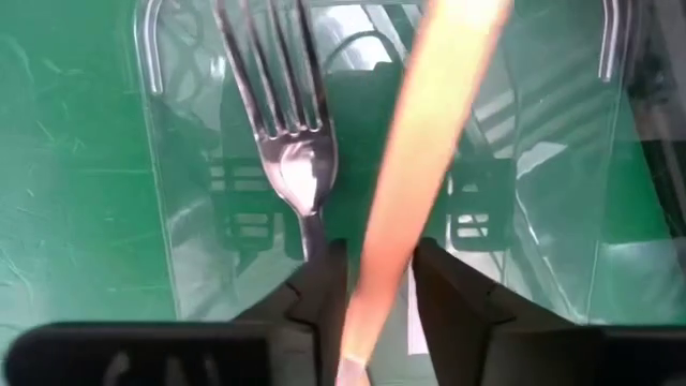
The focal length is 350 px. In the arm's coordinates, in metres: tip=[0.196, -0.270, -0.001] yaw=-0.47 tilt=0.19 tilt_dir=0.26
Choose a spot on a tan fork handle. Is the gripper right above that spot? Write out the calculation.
Tan fork handle: pixel (430, 161)
Going straight down, the gripper lands at: (381, 253)
Offset right in the image ≈ 0.007 m
Offset up in the image ≈ 0.030 m
Image right, in the arm's axes = (cos(yaw), sin(yaw)) = (cos(-0.47), sin(-0.47)) = (0.892, -0.453)
Image up, in the arm's axes = (-sin(yaw), cos(yaw)) = (0.453, 0.892)
Move = offset right × image right + offset up × image up = 0.007 × (0.892, -0.453) + 0.030 × (0.453, 0.892) = (0.020, 0.024) m
Goal = tip + move = (0.196, -0.270) + (0.020, 0.024) = (0.216, -0.246) m
Distance to move = √(0.020² + 0.024²) = 0.031 m
Lined up (within 0.02 m)? 0.031 ≥ 0.02, so no
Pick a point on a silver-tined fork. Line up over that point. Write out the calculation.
Silver-tined fork: pixel (301, 169)
Going straight down, the gripper lands at: (381, 253)
Offset right in the image ≈ -0.024 m
Offset up in the image ≈ 0.028 m
Image right, in the arm's axes = (cos(yaw), sin(yaw)) = (cos(-0.47), sin(-0.47)) = (0.892, -0.453)
Image up, in the arm's axes = (-sin(yaw), cos(yaw)) = (0.453, 0.892)
Move = offset right × image right + offset up × image up = -0.024 × (0.892, -0.453) + 0.028 × (0.453, 0.892) = (-0.009, 0.036) m
Goal = tip + move = (0.196, -0.270) + (-0.009, 0.036) = (0.187, -0.234) m
Distance to move = √((-0.009)² + 0.036²) = 0.037 m
Lined up to begin with (within 0.02 m)? 0.037 ≥ 0.02, so no
